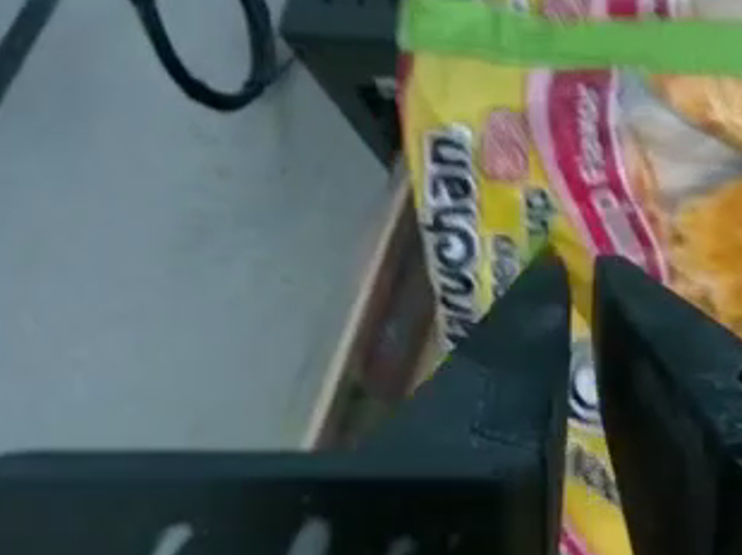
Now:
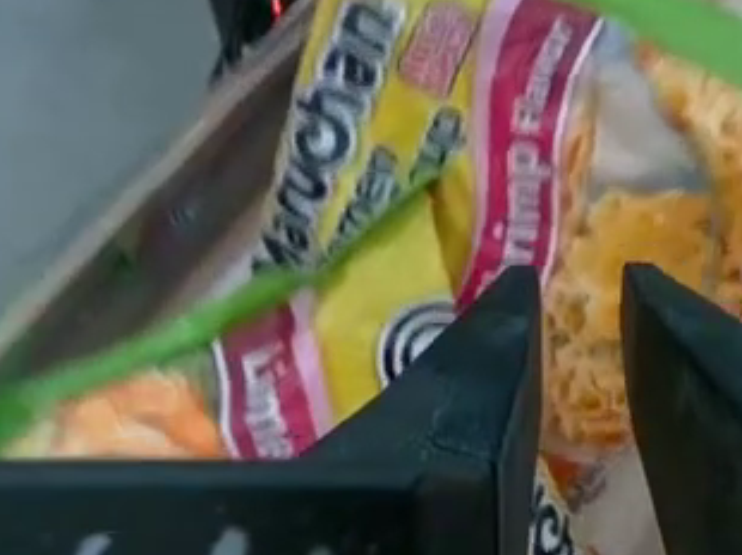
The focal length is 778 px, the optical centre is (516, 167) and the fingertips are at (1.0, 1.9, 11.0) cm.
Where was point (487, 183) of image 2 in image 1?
[588, 232]
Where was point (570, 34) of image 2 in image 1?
[596, 94]
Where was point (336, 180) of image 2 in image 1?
[476, 274]
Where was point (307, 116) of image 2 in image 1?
[436, 234]
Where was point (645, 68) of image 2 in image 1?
[665, 95]
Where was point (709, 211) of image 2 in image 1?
out of view
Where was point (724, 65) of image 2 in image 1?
[729, 65]
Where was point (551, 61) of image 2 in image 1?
[591, 120]
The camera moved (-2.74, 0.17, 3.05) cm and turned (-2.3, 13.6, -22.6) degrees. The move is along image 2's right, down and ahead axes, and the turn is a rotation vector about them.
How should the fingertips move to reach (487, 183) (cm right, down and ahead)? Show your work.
In image 1: (588, 232)
Lens distortion: small
With the camera's turn undone = (588, 232) rotated by (2.3, -13.6, 22.6) degrees = (382, 188)
Shift in x = 382 - 487 = -105 px
Pixels from centre = 382 - 516 = -134 px
Depth = (focal length * move right - pixels from centre * move ahead) / shift = (778 * (-2.74) - (-134) * 3.05) / (-105) = (-2131.72 - (-408.7)) / (-105) = -1723.02 / (-105) = 16.4 cm
Right of the camera = (x - centre x) * depth / focal length = (487 - 516) * 16.4 / 778 = -0.6 cm
Down from the camera = (y - centre y) * depth / focal length = (183 - 167) * 16.4 / 778 = 0.3 cm
From the fingertips = (right, down, depth) - fingertips = (-0.6, 0.3, 16.4) - (1.0, 1.9, 11.0) = (-1.6, -1.6, 5.4) cm
If I closed now, would that point be between the fingertips? no
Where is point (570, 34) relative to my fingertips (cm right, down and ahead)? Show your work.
In image 1: (596, 94)
Lens distortion: small
With the camera's turn undone = (596, 94) rotated by (2.3, -13.6, 22.6) degrees = (443, 63)
Shift in x = 443 - 570 = -127 px
Pixels from centre = 443 - 516 = -73 px
Depth = (focal length * move right - pixels from centre * move ahead) / shift = (778 * (-2.74) - (-73) * 3.05) / (-127) = (-2131.72 - (-222.65)) / (-127) = -1909.07 / (-127) = 15.0 cm
Right of the camera = (x - centre x) * depth / focal length = (570 - 516) * 15.0 / 778 = 1.0 cm
Down from the camera = (y - centre y) * depth / focal length = (34 - 167) * 15.0 / 778 = -2.6 cm
From the fingertips = (right, down, depth) - fingertips = (1.0, -2.6, 15.0) - (1.0, 1.9, 11.0) = (0.0, -4.5, 4.0) cm
If I closed now, would that point be between the fingertips? no
